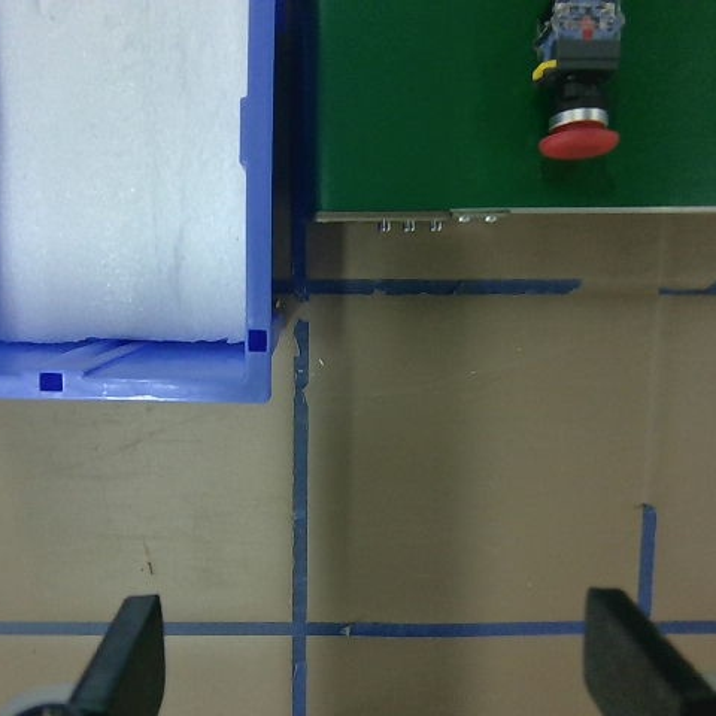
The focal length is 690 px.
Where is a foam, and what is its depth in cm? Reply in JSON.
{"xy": [109, 97], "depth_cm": 40.9}
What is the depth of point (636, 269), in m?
0.456
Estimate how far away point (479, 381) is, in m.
0.463
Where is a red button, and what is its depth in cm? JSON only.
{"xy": [581, 140], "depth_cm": 35.9}
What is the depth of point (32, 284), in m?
0.418
